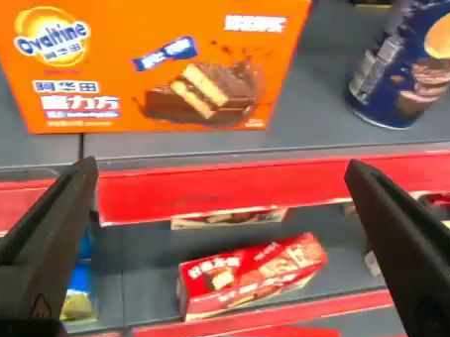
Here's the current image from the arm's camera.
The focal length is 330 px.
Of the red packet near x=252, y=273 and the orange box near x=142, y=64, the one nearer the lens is the orange box.
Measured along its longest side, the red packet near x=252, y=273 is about 24 cm.
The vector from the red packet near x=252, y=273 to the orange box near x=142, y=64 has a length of 39 cm.
